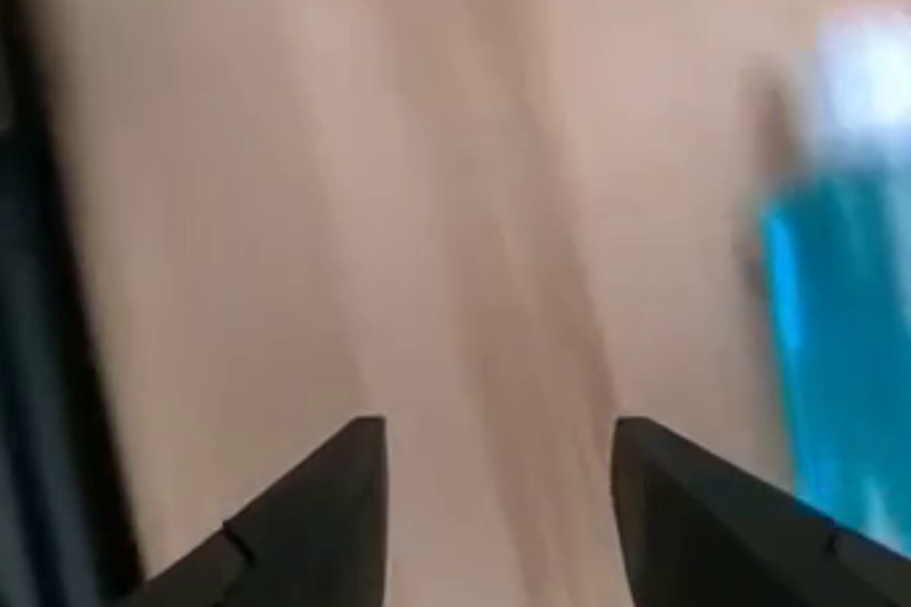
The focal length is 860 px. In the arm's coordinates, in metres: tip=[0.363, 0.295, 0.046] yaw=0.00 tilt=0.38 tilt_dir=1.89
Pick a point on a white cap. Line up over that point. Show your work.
White cap: pixel (872, 86)
Where the gripper would land: (522, 408)
Error right in the image ≈ 0.059 m
Error up in the image ≈ 0.057 m
Image right, in the arm's axes = (cos(yaw), sin(yaw)) = (cos(0.00), sin(0.00)) = (1.000, 0.000)
Image up, in the arm's axes = (-sin(yaw), cos(yaw)) = (0.000, 1.000)
Move = error right × image right + error up × image up = 0.059 × (1.000, 0.000) + 0.057 × (0.000, 1.000) = (0.059, 0.057) m
Goal = tip + move = (0.363, 0.295) + (0.059, 0.057) = (0.422, 0.352) m
Length of the move = √(0.059² + 0.057²) = 0.082 m
Already lined up (within 0.02 m)? 0.082 ≥ 0.02, so no
